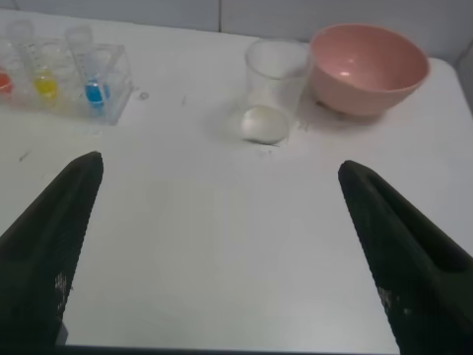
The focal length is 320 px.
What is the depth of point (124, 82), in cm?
47.8
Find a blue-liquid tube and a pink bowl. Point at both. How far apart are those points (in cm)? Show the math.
Blue-liquid tube: at (79, 35), depth ≈ 35.7 cm
Pink bowl: at (370, 69), depth ≈ 46.4 cm
Difference across the image ≈ 38.6 cm
Depth difference = 46.4 - 35.7 = 10.7 cm
Straight-line distance = √(difference across the image² + depth difference²) = √(38.6² + 10.7²) = 40.1 cm
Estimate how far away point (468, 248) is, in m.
0.336
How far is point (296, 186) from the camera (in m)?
0.381
